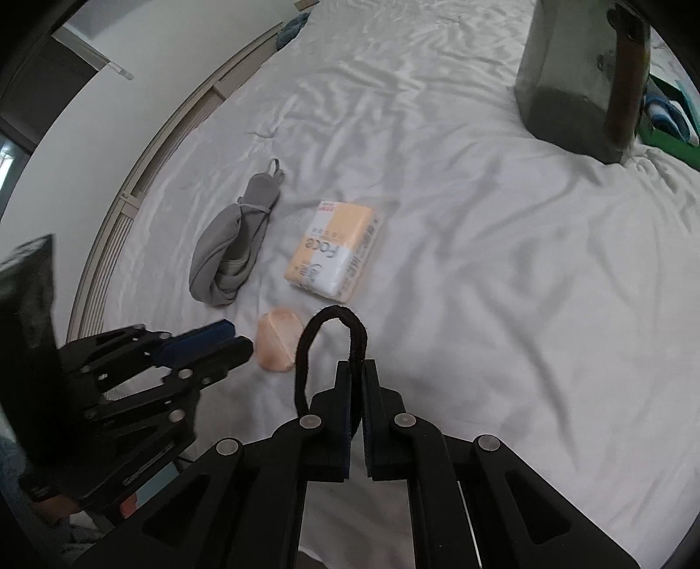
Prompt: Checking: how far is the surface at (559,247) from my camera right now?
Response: 147 millimeters

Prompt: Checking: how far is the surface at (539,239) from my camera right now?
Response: 156 millimeters

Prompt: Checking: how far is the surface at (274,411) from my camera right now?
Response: 204 millimeters

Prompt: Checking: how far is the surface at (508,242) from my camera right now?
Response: 167 millimeters

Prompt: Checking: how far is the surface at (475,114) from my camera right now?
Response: 213 millimeters

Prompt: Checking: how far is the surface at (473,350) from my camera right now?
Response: 157 millimeters

